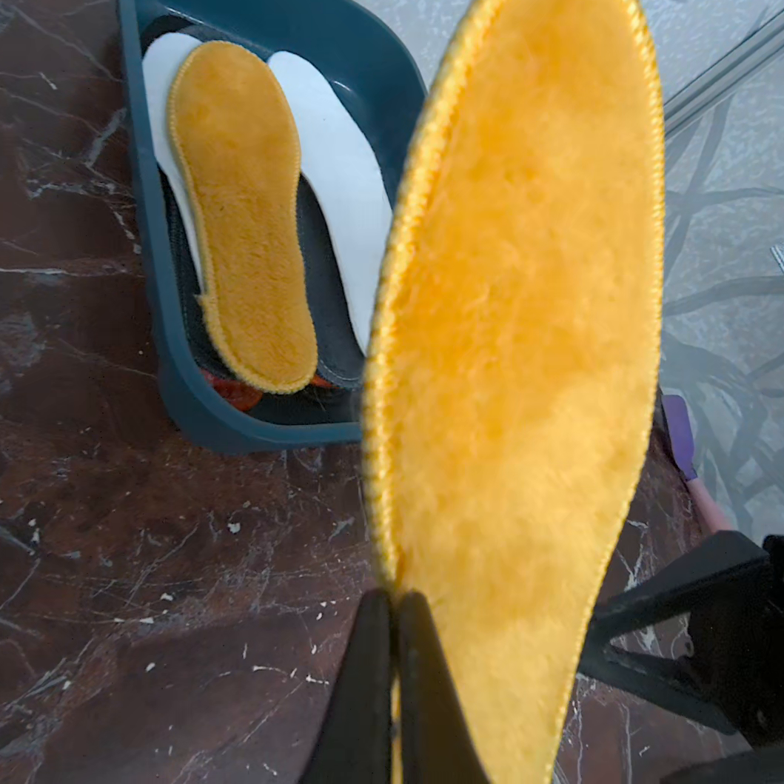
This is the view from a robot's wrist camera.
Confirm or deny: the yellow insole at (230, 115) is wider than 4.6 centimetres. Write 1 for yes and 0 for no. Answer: 1
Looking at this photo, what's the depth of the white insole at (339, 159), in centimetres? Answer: 36.0
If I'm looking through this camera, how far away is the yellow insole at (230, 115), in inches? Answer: 12.0
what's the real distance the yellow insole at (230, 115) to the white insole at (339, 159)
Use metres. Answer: 0.082
